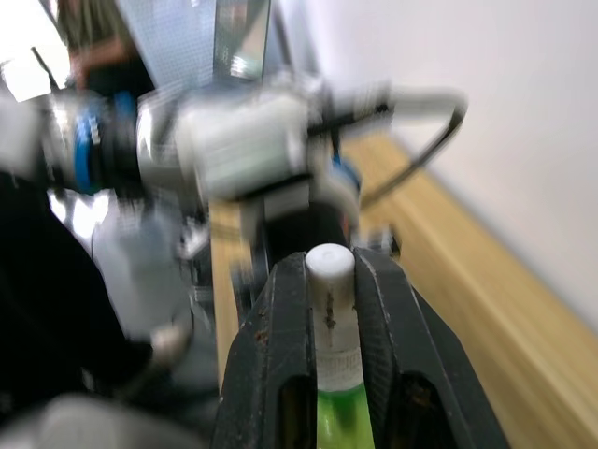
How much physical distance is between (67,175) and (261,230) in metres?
0.17

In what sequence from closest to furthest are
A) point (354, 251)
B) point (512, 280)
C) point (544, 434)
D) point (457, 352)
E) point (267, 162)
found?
point (457, 352), point (354, 251), point (267, 162), point (544, 434), point (512, 280)

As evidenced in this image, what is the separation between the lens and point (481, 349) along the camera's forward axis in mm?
314

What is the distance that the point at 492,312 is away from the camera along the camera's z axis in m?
0.34

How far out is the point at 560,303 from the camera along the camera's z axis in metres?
0.33

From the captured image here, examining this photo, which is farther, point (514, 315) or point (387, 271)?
point (514, 315)

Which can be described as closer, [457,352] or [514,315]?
[457,352]

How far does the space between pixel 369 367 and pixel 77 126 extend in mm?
256

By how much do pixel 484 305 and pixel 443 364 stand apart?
328 mm

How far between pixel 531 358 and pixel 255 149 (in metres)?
0.30

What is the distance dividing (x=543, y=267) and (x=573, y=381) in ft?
0.47

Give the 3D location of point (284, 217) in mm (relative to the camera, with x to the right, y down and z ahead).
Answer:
(-7, -3, 162)

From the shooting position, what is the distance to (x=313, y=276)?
9.2cm

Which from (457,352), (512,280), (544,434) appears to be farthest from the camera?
(512,280)

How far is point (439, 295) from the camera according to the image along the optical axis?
0.36 metres

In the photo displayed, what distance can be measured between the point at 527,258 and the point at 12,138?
49.5 cm

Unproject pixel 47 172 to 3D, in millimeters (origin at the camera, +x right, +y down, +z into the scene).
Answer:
(-179, -36, 255)

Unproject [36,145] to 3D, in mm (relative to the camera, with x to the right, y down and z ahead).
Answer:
(-182, -54, 250)

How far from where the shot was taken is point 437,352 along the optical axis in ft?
0.20

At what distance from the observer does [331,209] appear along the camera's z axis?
0.559 ft

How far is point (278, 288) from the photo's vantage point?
7.7 cm

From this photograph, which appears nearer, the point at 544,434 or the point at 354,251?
the point at 354,251

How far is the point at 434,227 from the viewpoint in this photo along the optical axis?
44.0 centimetres
